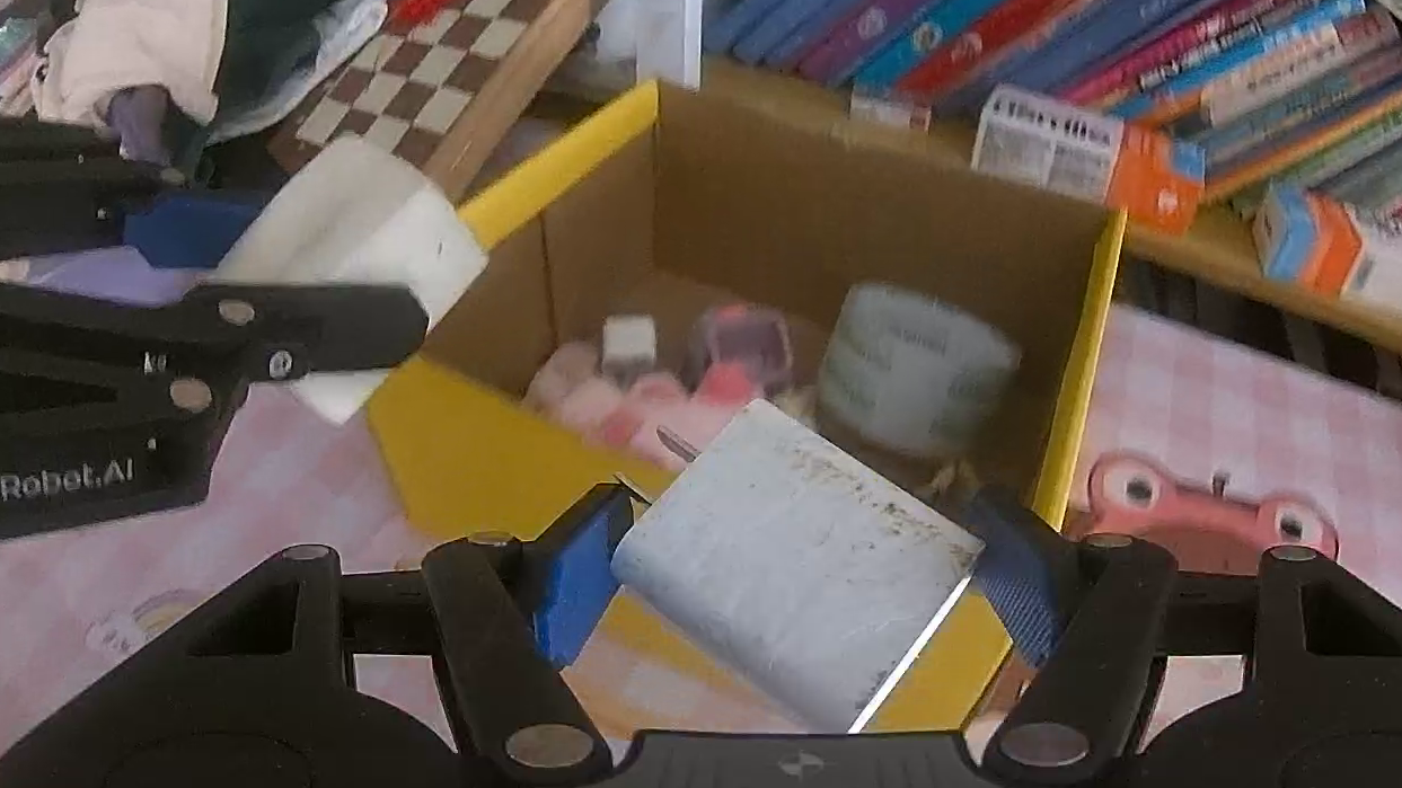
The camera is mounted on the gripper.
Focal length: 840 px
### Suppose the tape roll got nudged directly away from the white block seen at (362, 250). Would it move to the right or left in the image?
right

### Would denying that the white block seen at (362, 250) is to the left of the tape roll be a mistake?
yes

